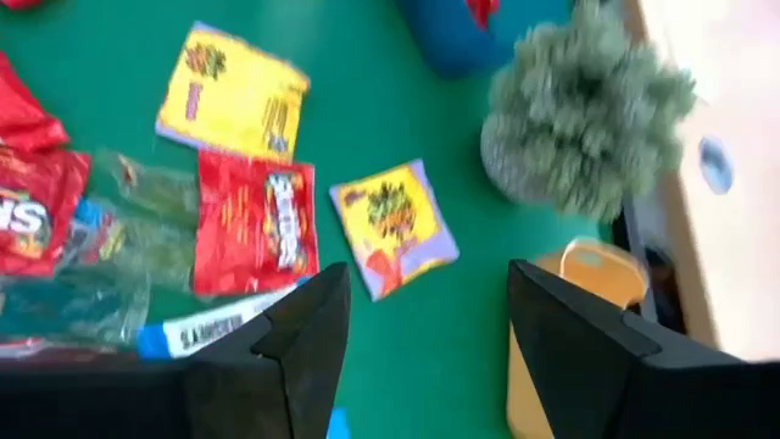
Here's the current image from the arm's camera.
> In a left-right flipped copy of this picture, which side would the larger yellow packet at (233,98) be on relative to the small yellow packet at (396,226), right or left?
Right
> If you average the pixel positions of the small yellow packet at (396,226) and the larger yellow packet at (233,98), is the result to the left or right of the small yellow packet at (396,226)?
Left
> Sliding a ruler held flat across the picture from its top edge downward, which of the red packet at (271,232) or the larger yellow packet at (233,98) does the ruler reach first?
The larger yellow packet
